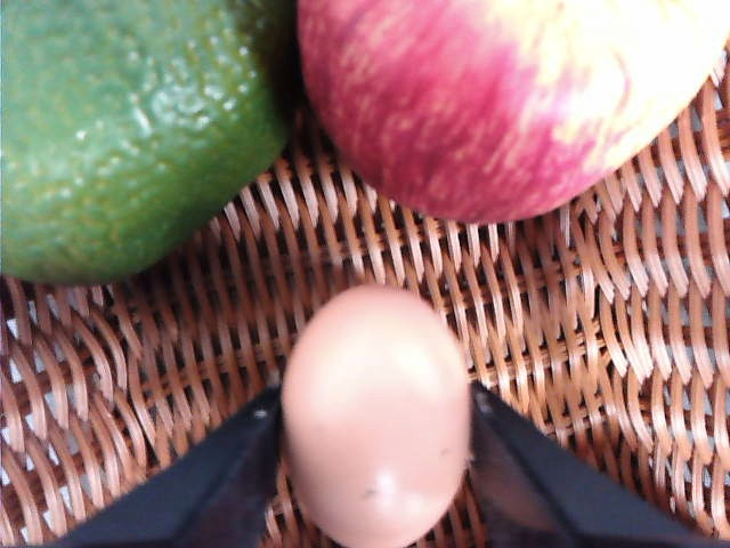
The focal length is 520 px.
foreground pick, the apple at (502,96) vs the woven wicker basket at (594,343): The apple.
farther from lens, pixel (57,171) or pixel (173,389): Pixel (173,389).
real distance pixel (323,249) to pixel (57,171): 6.6 centimetres.
